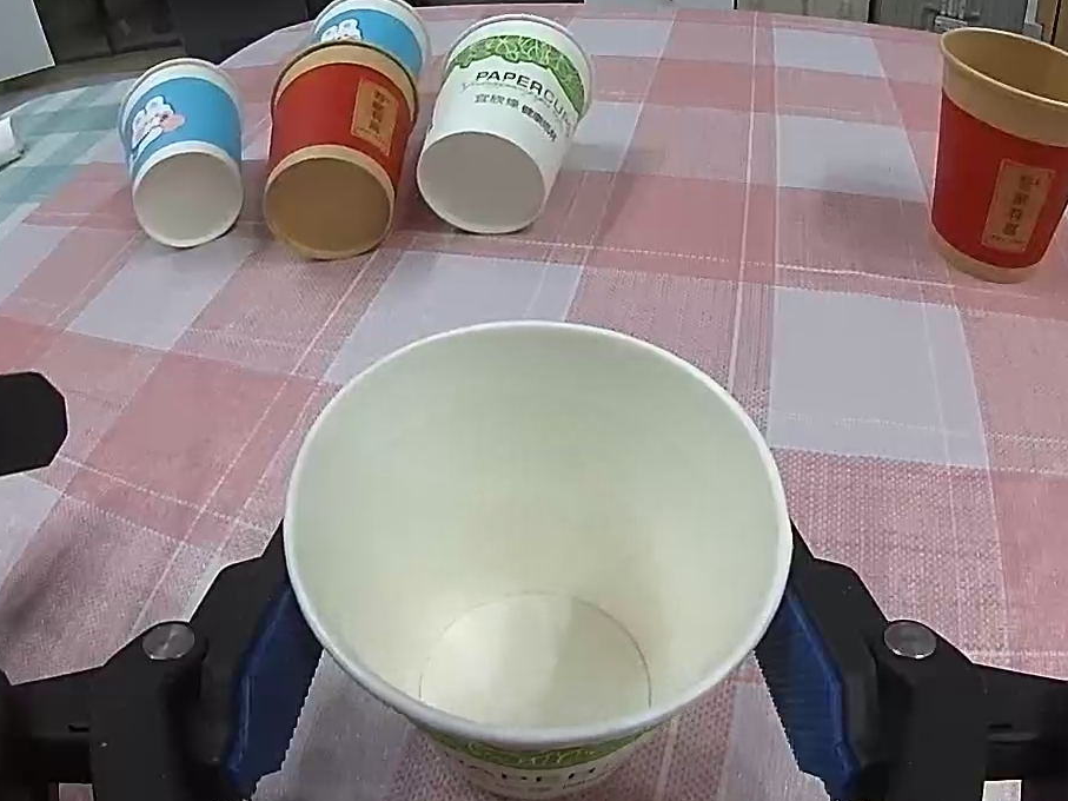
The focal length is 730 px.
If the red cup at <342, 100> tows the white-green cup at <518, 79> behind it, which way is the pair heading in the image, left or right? left
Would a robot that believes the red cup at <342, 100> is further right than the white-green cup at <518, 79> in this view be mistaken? yes
